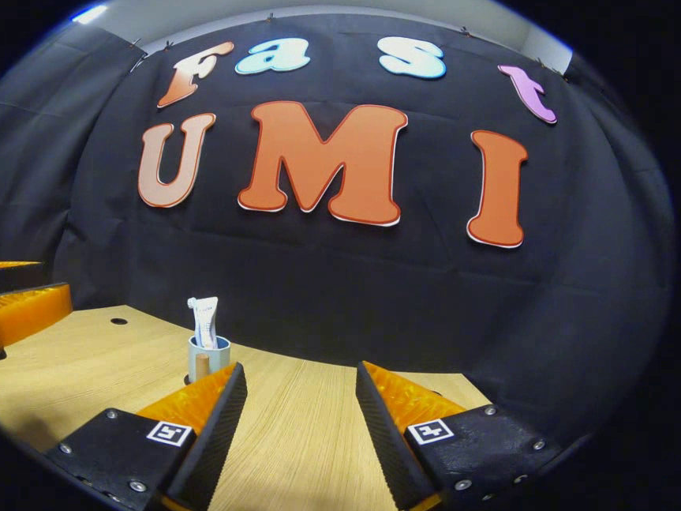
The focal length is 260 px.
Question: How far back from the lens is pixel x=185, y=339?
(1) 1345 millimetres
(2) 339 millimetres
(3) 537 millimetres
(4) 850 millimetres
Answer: 3

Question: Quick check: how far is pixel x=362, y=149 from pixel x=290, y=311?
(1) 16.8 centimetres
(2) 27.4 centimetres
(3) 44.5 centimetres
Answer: 3

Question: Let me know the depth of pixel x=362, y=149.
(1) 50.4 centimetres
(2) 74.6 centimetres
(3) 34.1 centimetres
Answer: 1

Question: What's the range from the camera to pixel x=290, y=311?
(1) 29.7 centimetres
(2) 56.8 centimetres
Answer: 2

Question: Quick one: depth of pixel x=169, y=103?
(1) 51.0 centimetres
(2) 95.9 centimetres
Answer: 1

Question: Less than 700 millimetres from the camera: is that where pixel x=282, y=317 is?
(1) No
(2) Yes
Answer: 2

